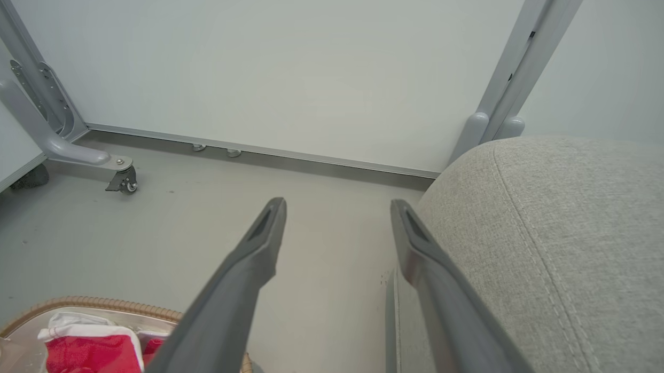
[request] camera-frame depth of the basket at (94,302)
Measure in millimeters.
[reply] 294
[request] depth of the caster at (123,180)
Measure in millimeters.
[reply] 597
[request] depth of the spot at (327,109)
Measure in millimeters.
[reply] 566
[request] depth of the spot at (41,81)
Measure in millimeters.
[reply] 607
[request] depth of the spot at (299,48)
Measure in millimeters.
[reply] 500
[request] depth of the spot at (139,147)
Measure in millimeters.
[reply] 777
